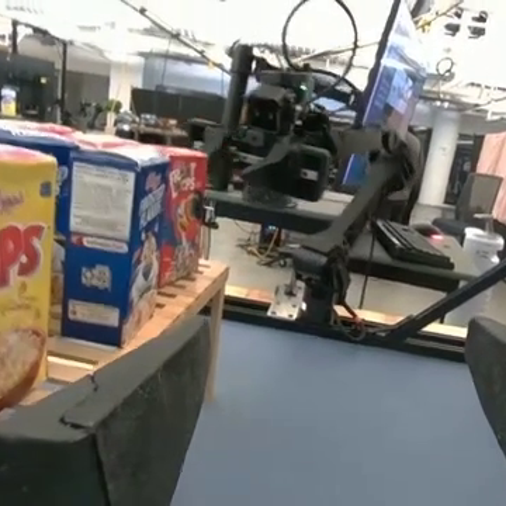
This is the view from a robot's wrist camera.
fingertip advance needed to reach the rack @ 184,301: 25.9 cm.
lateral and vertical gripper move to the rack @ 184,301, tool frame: 10.9 cm left, 11.4 cm down.
